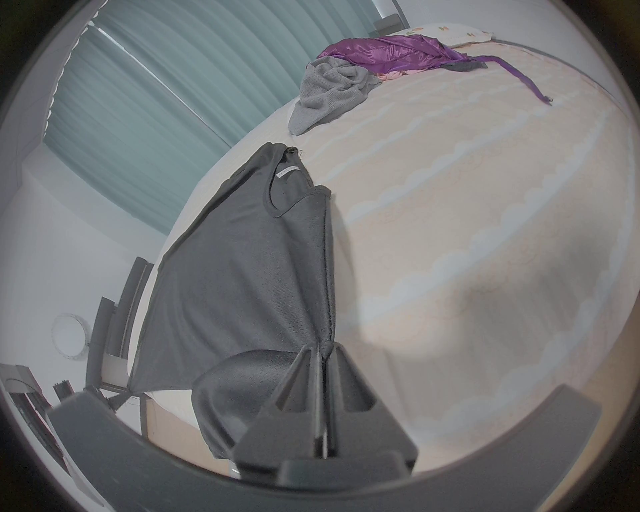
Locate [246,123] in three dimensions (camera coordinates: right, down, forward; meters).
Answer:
(-0.618, -1.126, 1.171)

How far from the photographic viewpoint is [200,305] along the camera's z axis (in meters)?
0.193

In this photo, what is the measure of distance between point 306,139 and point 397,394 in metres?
0.364

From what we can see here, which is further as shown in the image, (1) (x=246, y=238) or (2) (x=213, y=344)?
(1) (x=246, y=238)

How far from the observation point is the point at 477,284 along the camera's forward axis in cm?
7.5

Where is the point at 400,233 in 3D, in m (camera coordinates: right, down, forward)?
(0.057, -0.016, 0.115)

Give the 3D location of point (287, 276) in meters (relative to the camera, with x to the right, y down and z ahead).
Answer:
(-0.025, 0.016, 0.133)

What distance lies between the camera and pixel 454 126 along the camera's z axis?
0.125 meters

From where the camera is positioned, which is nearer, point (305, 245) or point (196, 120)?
point (305, 245)

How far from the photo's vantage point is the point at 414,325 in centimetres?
8.6

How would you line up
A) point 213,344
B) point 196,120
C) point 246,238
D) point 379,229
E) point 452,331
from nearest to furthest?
point 452,331 → point 379,229 → point 213,344 → point 246,238 → point 196,120

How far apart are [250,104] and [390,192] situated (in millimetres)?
1612

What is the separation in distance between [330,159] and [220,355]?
25.5cm

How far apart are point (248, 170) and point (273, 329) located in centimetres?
34.2

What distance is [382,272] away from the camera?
110 millimetres

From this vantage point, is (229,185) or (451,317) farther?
(229,185)

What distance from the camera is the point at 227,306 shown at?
16.4 centimetres

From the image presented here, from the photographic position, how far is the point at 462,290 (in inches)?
3.09

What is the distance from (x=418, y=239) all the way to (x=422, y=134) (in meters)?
0.132

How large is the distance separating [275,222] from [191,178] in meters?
1.969

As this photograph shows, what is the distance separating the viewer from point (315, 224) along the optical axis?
13.4cm

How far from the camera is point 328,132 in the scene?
251 millimetres

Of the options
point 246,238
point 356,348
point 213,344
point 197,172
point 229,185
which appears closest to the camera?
point 356,348
